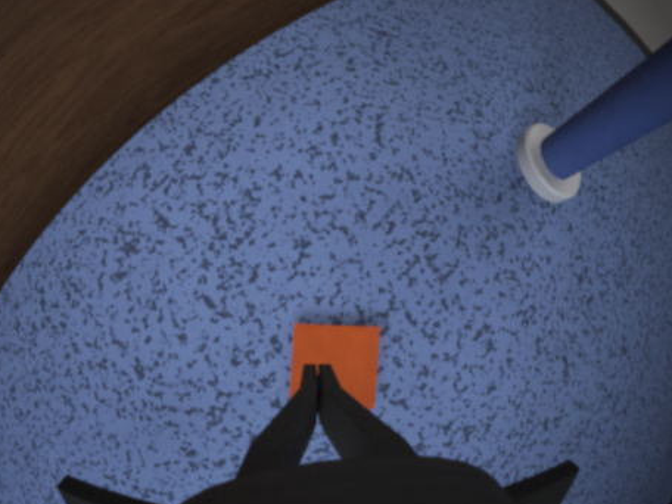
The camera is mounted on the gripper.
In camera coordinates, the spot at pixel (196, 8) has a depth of 37.8 cm.
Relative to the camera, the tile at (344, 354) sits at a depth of 23.3 cm.
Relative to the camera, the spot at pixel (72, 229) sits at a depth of 22.4 cm.
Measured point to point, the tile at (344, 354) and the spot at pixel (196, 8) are 55.5 cm apart.
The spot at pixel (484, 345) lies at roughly 25.4 cm from the camera.
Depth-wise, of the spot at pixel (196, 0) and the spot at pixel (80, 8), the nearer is the spot at pixel (80, 8).
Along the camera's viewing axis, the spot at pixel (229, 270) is 23.9 cm out.
